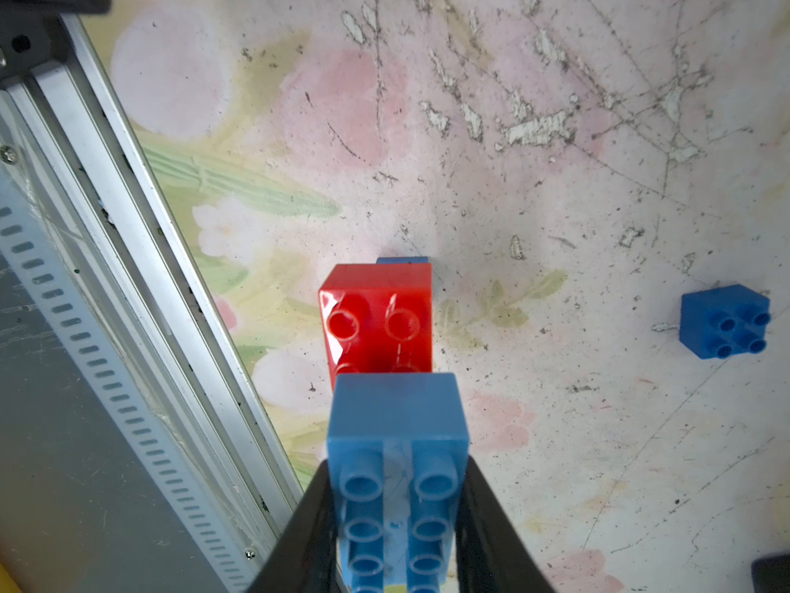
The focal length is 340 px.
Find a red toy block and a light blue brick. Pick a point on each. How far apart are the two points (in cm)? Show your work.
Red toy block: at (373, 298), depth ≈ 9.4 cm
Light blue brick: at (397, 424), depth ≈ 7.8 cm
Gap across the image ≈ 2.7 cm
Depth gap = 9.4 − 7.8 = 1.6 cm
Straight-line distance = √(gap across the image² + depth gap²) = √(2.7² + 1.6²) = 3.1 cm
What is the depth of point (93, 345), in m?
0.25
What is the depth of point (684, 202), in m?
0.18
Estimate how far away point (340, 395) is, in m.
0.09
